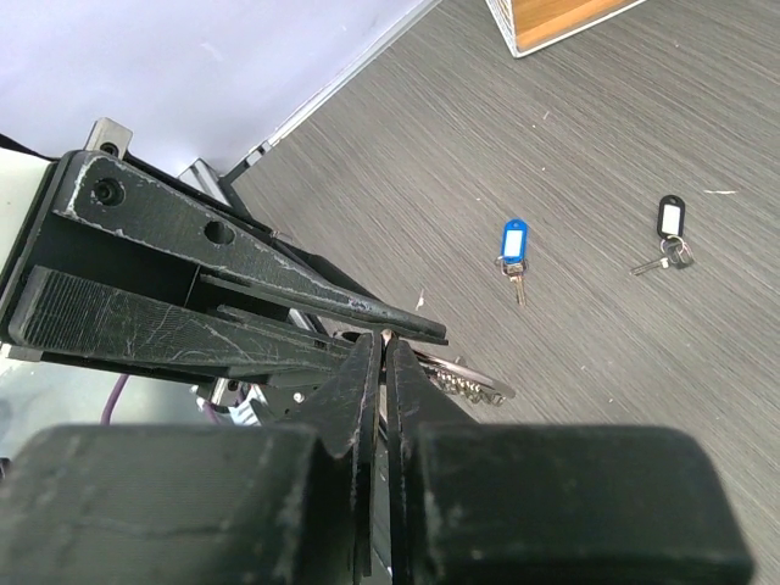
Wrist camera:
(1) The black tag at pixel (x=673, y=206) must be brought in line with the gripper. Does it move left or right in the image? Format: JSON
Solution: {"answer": "left"}
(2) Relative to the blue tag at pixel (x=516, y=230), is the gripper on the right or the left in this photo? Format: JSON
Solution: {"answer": "left"}
